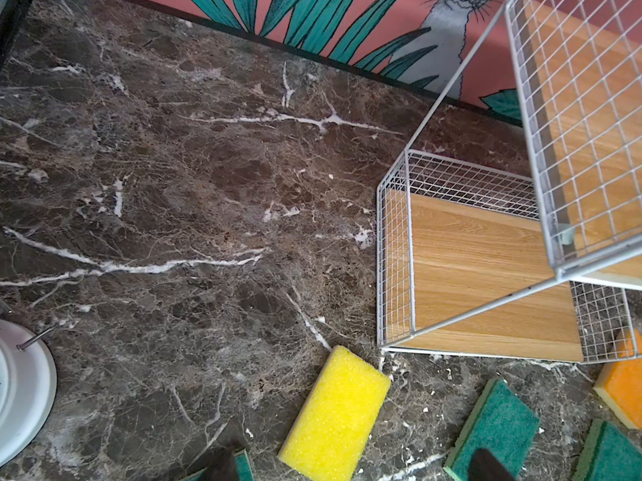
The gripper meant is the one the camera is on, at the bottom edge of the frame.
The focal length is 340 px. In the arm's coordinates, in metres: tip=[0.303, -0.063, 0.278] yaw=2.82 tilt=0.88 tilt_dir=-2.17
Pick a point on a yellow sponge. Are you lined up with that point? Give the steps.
Yellow sponge: at (334, 419)
Spot straight below the gripper: (257, 430)
Gap right in the image ≈ 0.071 m
Gap up in the image ≈ 0.009 m
Image right, in the arm's axes = (cos(yaw), sin(yaw)) = (cos(2.82), sin(2.82)) = (-0.949, 0.316)
Image up, in the arm's axes = (-sin(yaw), cos(yaw)) = (-0.316, -0.949)
Move = gap right · image right + gap up · image up = 0.071 · (-0.949, 0.316) + 0.009 · (-0.316, -0.949) = (-0.070, 0.014) m
Target = tip + move = (0.303, -0.063) + (-0.070, 0.014) = (0.233, -0.049) m
Length of the move = √((-0.070)² + 0.014²) = 0.071 m
Lined up (within 0.02 m)? 0.071 ≥ 0.02, so no
